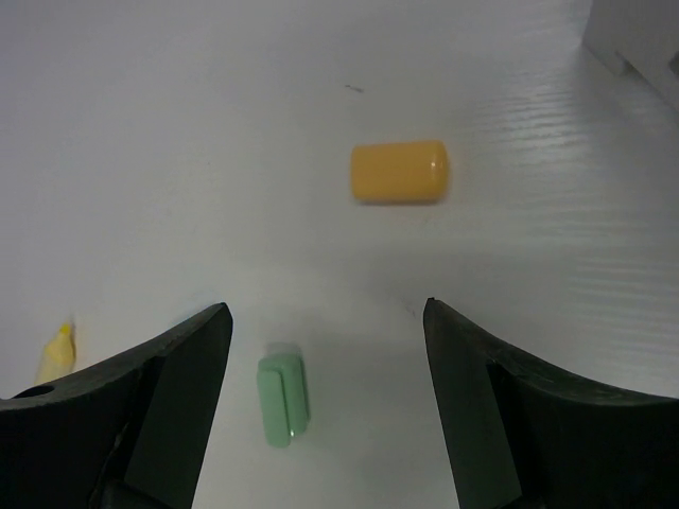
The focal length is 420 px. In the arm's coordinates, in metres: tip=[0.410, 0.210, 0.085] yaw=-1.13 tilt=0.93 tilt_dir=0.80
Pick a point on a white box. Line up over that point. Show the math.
White box: at (637, 32)
Going straight down, the gripper lands at: (379, 295)
Offset right in the image ≈ 0.095 m
Offset up in the image ≈ 0.084 m
Image right, in the arm's axes = (cos(yaw), sin(yaw)) = (cos(-1.13), sin(-1.13)) = (0.427, -0.904)
Image up, in the arm's axes = (-sin(yaw), cos(yaw)) = (0.904, 0.427)
Move = offset right × image right + offset up × image up = 0.095 × (0.427, -0.904) + 0.084 × (0.904, 0.427) = (0.117, -0.050) m
New position = tip + move = (0.410, 0.210) + (0.117, -0.050) = (0.527, 0.160) m
Length of the move = √(0.117² + (-0.050)²) = 0.127 m
Lined up already (within 0.02 m)? 0.127 ≥ 0.02, so no
